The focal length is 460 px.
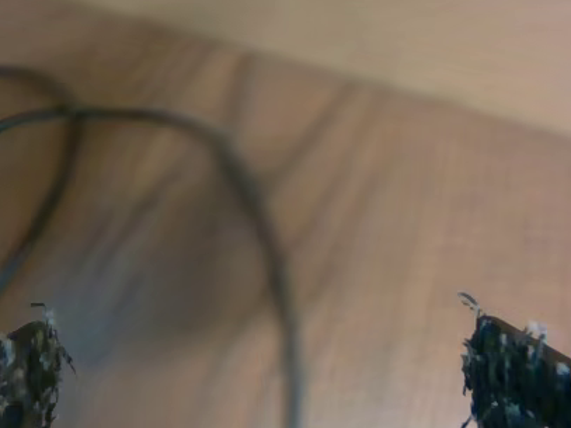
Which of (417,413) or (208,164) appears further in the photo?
(208,164)

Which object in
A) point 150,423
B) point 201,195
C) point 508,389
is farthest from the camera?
point 201,195

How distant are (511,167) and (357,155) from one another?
0.254 feet

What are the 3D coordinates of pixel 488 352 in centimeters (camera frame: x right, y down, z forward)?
(4.0, 2.8, 9.4)

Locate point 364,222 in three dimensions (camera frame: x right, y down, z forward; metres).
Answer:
(0.038, 0.004, 0.229)

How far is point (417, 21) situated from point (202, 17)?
4.73 inches

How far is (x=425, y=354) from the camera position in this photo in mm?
211

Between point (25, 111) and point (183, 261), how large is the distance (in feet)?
0.425

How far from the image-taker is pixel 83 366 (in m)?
0.207

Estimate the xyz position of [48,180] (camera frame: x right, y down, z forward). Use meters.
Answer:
(-0.127, -0.018, 0.234)

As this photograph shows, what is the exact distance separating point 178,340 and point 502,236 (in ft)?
0.533

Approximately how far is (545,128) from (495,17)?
0.076m

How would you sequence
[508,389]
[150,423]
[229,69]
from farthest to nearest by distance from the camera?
[229,69] > [150,423] > [508,389]

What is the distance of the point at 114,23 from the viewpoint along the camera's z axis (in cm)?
26.4

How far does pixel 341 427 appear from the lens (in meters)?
0.202

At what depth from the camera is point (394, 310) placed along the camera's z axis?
0.710 ft

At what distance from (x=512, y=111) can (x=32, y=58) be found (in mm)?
273

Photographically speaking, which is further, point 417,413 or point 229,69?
point 229,69

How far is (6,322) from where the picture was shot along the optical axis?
8.38 inches

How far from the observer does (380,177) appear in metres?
0.236

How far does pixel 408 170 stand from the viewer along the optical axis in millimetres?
237

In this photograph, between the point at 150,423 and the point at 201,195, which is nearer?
the point at 150,423

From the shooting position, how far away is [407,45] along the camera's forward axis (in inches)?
9.07
